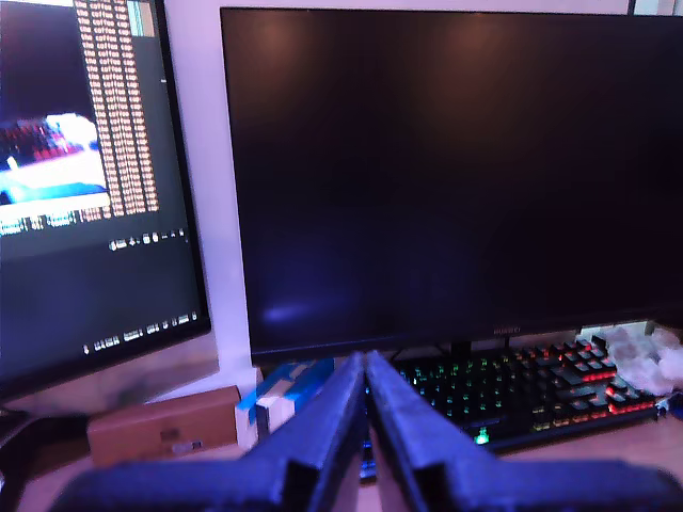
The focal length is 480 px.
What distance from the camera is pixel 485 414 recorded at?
49.9cm

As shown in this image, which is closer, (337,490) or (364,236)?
(337,490)

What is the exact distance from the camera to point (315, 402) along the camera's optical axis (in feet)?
0.321

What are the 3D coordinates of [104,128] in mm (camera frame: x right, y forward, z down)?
(-201, 405, -111)

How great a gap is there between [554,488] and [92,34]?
45.4 centimetres

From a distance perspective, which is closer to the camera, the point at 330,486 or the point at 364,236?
the point at 330,486

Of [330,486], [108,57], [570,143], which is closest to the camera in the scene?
[330,486]

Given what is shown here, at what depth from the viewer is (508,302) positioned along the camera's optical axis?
49.5 cm

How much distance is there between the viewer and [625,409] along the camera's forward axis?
52.3 centimetres

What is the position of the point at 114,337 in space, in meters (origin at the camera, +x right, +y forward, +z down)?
(-0.210, 0.442, 0.071)

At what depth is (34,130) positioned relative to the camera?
37.1cm

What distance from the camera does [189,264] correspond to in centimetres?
48.2

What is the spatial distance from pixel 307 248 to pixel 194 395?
0.209m

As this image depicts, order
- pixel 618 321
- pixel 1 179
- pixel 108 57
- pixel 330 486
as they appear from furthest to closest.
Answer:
pixel 618 321
pixel 108 57
pixel 1 179
pixel 330 486

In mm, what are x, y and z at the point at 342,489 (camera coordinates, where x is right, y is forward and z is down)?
(0, 86, 41)

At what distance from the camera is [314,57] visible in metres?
0.393

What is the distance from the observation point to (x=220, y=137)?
481 mm

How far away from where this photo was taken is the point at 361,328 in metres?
0.471

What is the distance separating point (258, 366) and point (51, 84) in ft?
0.960

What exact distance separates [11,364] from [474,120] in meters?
0.439

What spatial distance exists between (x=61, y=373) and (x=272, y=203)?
23.3 cm

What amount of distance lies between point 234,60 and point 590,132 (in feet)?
1.078
